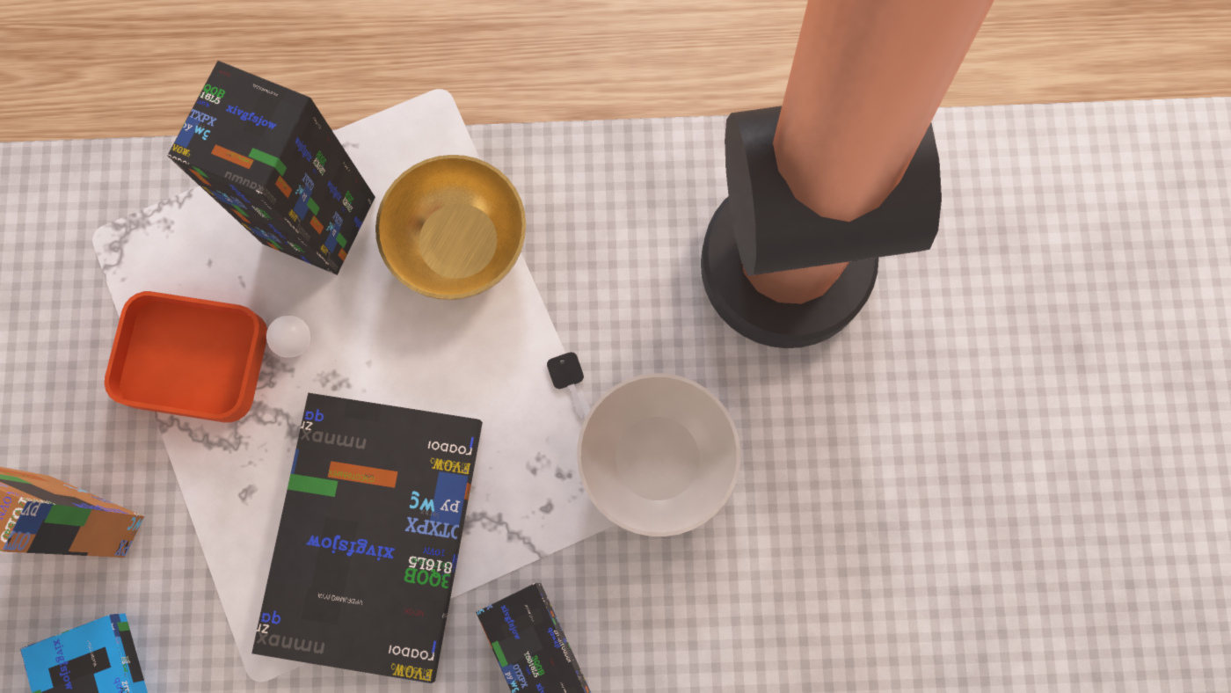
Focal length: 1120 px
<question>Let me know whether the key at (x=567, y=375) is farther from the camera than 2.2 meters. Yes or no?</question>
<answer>No</answer>
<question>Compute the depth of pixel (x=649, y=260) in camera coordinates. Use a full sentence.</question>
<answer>The depth of pixel (x=649, y=260) is 0.919 meters.</answer>
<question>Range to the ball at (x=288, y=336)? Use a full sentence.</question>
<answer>The ball at (x=288, y=336) lies at roughly 0.875 meters from the camera.</answer>
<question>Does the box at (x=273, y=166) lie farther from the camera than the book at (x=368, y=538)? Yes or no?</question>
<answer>No</answer>
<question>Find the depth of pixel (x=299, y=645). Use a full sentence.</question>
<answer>The depth at pixel (x=299, y=645) is 0.842 meters.</answer>
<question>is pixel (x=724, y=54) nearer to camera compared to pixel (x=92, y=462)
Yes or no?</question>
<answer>No</answer>
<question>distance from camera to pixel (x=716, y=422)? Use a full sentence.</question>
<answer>The estimated depth of pixel (x=716, y=422) from the camera is 0.868 meters.</answer>
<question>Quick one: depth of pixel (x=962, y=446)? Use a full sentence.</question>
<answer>The z-distance from the camera to pixel (x=962, y=446) is 0.885 meters.</answer>
